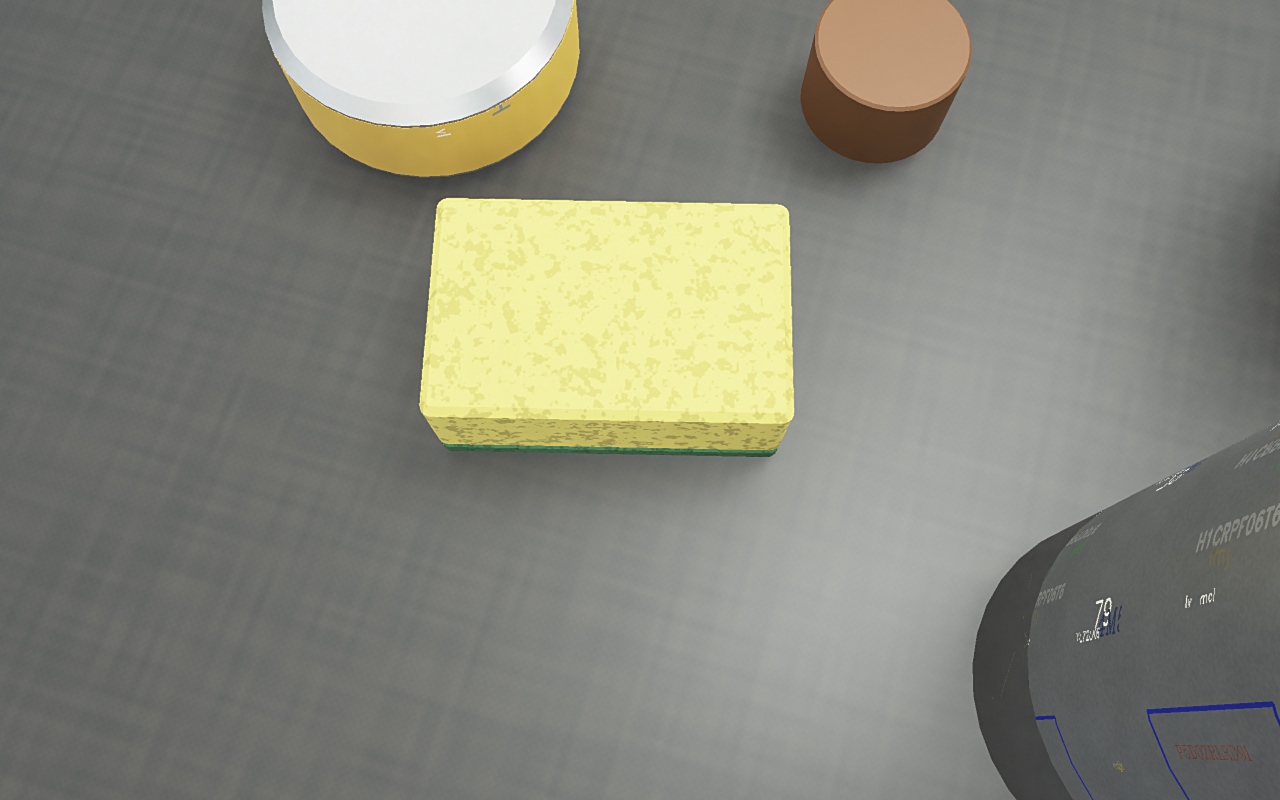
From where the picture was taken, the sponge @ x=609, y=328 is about 25.8 centimeters away.
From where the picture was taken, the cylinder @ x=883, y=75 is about 28.7 centimeters away.
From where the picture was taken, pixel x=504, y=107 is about 28.4 centimeters away.
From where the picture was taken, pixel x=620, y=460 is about 28.4 centimeters away.
